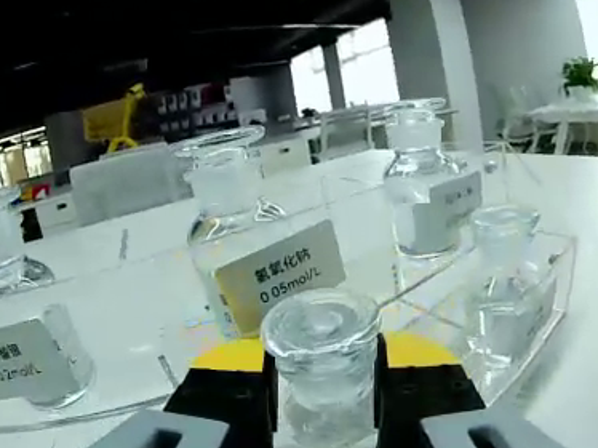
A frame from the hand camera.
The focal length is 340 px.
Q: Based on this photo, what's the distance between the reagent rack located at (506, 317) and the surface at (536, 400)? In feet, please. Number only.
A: 0.2
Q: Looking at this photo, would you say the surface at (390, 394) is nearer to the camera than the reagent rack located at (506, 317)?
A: Yep
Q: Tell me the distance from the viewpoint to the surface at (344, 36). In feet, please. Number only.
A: 16.5
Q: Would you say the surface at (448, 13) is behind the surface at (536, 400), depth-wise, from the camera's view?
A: Yep
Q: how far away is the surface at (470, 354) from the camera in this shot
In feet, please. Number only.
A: 0.4
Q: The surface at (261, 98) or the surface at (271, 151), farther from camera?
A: surface at (261, 98)
